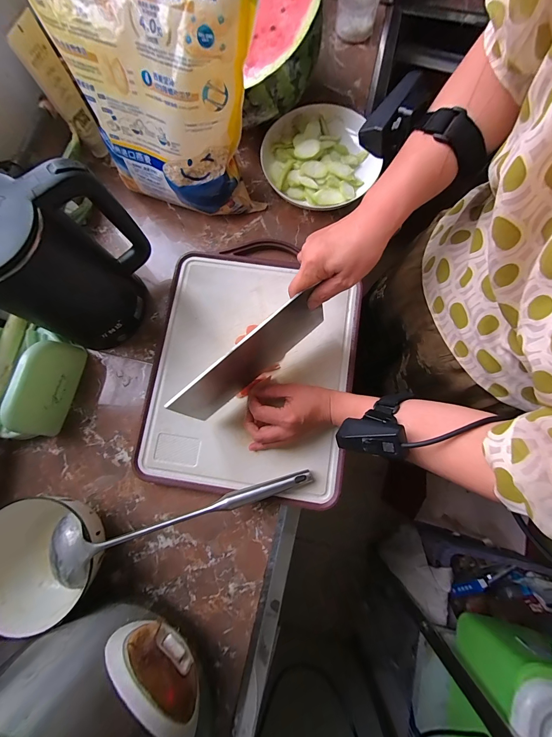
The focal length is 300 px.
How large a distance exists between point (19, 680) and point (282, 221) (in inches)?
25.26

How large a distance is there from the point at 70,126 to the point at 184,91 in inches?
10.31

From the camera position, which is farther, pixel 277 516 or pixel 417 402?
pixel 277 516

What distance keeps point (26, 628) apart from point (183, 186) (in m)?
0.599

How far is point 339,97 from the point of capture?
1.844 ft

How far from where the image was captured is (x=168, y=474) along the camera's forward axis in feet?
1.401

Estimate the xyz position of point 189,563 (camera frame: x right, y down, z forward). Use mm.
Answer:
(-123, 277, 421)

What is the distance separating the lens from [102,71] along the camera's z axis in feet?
1.145

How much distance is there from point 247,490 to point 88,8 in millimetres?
567

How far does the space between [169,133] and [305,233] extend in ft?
0.784

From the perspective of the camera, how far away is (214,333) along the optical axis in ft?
1.524

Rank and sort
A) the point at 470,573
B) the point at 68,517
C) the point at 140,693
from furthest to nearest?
the point at 470,573, the point at 68,517, the point at 140,693

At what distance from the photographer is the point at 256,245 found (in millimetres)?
494

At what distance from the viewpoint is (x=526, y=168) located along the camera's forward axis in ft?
0.610

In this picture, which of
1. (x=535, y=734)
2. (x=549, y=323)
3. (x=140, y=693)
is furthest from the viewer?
(x=535, y=734)

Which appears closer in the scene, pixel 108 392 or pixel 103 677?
pixel 103 677

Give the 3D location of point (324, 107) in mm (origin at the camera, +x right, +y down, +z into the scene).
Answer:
(84, -454, 515)

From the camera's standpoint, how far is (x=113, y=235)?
1.698 ft

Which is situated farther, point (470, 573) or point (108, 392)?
point (470, 573)

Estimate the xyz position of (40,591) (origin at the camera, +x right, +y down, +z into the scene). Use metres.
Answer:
(-0.313, 0.295, 0.393)

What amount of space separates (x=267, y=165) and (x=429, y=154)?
1.077 ft

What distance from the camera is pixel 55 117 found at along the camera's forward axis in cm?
46.6

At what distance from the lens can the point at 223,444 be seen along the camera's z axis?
0.430 metres
